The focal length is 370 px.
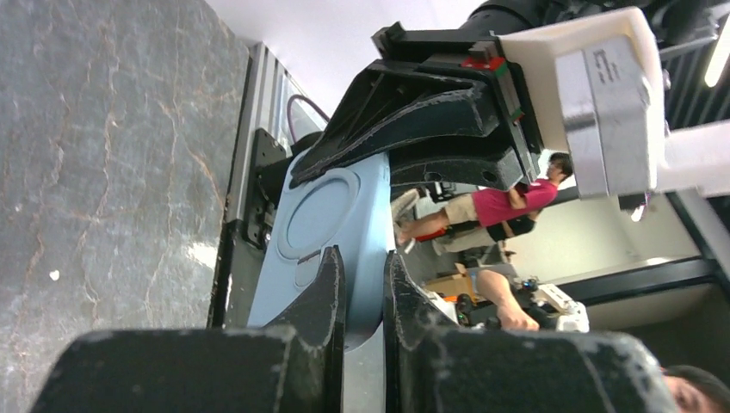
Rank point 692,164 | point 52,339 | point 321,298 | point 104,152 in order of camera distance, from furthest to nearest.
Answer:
point 104,152 > point 52,339 > point 692,164 > point 321,298

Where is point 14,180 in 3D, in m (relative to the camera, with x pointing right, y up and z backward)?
(-0.266, 0.020, -0.275)

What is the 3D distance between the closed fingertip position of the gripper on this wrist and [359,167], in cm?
6.1

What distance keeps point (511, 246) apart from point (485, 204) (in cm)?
154.5

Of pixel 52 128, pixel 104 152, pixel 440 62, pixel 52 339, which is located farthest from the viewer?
pixel 104 152

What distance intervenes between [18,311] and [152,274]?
0.346ft

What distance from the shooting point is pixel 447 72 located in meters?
0.168

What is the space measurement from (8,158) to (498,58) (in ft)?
1.136

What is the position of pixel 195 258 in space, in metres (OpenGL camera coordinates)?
(-0.192, -0.056, -0.407)

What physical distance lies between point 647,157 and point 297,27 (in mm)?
678

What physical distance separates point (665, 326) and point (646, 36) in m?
5.107

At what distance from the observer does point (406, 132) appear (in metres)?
0.180

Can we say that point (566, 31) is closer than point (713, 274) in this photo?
Yes

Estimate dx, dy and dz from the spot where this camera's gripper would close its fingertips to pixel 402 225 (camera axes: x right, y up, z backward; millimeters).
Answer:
(325, -173, -3676)

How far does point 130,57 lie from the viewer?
405 mm

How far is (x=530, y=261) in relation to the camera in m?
4.574

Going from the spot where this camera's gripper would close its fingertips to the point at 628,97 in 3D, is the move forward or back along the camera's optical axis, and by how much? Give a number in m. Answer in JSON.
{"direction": "back", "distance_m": 0.040}

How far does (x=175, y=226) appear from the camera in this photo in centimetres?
39.4

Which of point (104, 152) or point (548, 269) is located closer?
point (104, 152)

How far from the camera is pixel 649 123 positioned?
0.108 metres

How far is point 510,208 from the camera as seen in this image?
11.452 ft

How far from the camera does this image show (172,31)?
48.0 centimetres

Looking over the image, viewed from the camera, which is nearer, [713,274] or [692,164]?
[692,164]

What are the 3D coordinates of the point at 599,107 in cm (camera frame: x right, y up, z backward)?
(7.0, 3.0, -11.2)

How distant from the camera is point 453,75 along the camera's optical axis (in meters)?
0.166

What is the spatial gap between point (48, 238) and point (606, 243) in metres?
4.968

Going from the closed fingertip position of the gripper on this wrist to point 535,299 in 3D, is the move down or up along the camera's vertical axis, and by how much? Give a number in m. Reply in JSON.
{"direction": "down", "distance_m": 0.243}
